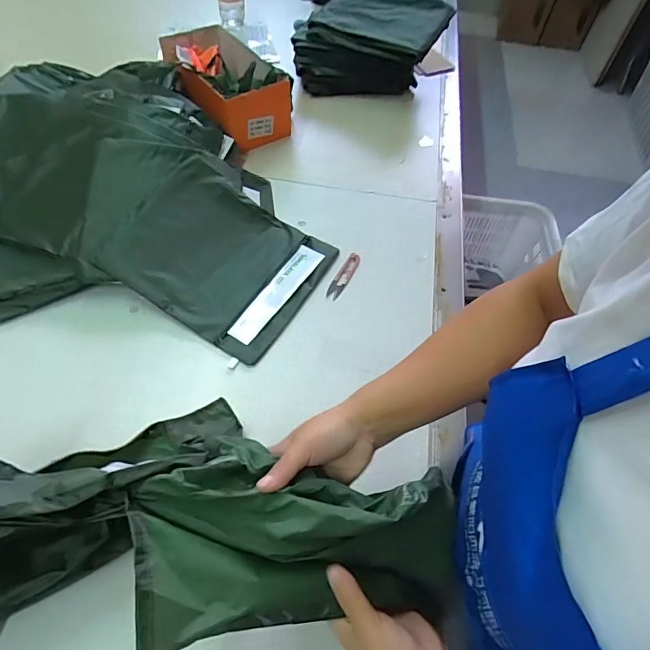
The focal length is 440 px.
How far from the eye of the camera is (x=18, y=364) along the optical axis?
0.611 meters

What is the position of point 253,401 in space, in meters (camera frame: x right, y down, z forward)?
(-0.099, 0.106, 0.603)

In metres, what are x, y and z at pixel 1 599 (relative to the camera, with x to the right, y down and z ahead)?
(-0.286, 0.242, 0.387)

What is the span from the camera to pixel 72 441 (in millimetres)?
559

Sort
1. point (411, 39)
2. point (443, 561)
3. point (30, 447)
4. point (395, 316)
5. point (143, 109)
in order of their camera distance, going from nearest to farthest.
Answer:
1. point (443, 561)
2. point (30, 447)
3. point (395, 316)
4. point (143, 109)
5. point (411, 39)

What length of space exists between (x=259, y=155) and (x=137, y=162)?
0.947 ft

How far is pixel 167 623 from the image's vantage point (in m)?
0.332

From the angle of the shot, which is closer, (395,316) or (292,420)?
(292,420)

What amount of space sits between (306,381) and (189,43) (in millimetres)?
859

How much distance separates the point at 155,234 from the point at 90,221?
4.75 inches

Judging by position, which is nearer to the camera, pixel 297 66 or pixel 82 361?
pixel 82 361

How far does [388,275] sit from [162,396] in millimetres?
414

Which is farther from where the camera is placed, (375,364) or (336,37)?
(336,37)

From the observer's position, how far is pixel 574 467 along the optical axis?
0.223 m

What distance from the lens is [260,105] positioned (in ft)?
2.967

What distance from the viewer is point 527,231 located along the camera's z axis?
183.4cm

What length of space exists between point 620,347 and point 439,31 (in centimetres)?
120.9

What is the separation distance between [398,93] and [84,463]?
1.157 metres

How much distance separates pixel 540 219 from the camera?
165.6cm

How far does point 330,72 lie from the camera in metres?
1.125

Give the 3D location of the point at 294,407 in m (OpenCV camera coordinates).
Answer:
(-0.042, 0.114, 0.609)

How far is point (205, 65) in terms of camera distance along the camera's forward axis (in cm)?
101.4

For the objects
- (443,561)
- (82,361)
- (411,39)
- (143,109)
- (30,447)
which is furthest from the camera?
(411,39)
